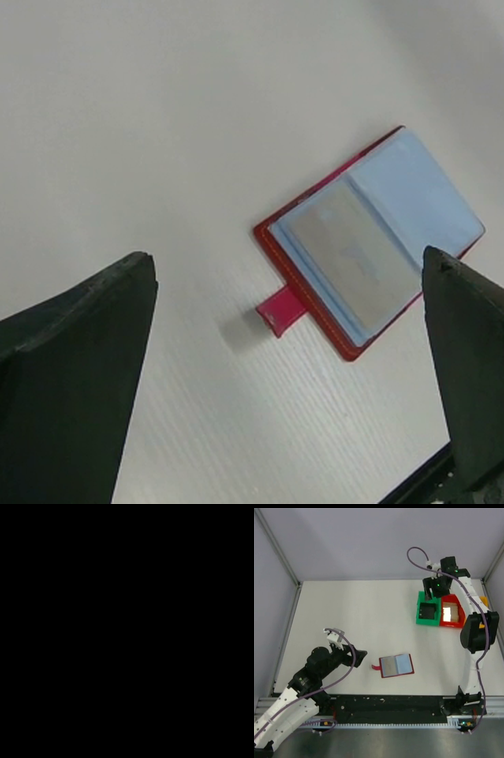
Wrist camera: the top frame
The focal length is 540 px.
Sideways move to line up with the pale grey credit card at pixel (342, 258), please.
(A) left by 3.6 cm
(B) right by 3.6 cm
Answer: B
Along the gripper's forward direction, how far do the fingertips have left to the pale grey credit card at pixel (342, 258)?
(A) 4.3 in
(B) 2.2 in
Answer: A
